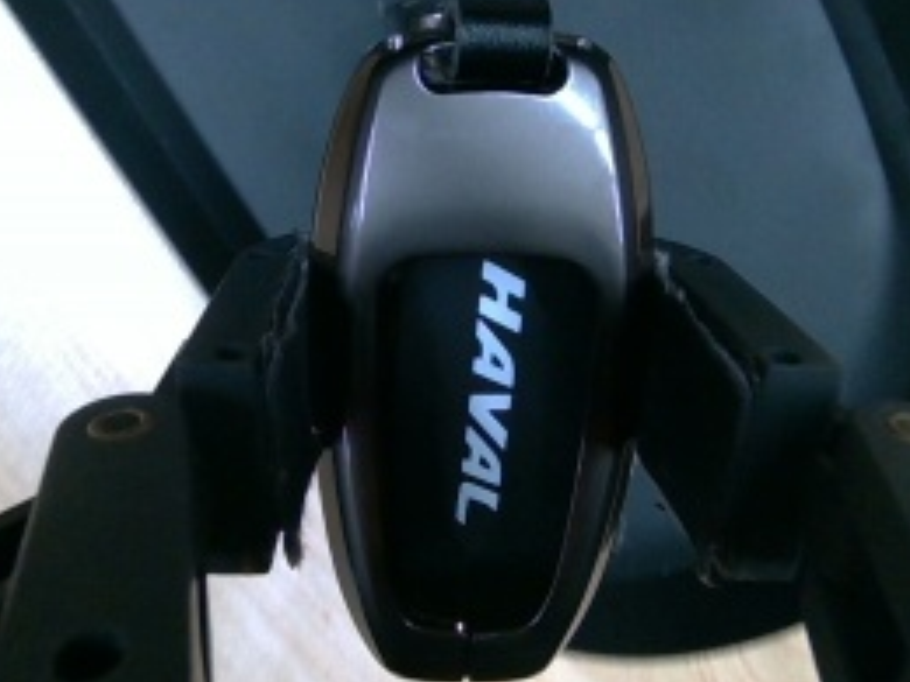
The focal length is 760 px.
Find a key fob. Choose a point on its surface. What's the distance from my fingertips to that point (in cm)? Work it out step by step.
Where the fingertips would meet: at (468, 313), depth ≈ 11.2 cm
Key fob: at (484, 211), depth ≈ 8.1 cm
Forward = object depth - fingertip depth = 8.1 - 11.2 = -3.1 cm
Right of the fingertips ≈ -0.1 cm
Down from the fingertips ≈ -1.3 cm
Total distance = sqrt(forward^2 + right^2 + down^2) = sqrt((-3.1)^2 + (-0.1)^2 + (-1.3)^2) = 3.4 cm
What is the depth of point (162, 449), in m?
0.064
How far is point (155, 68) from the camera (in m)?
0.164
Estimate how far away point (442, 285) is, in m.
0.083
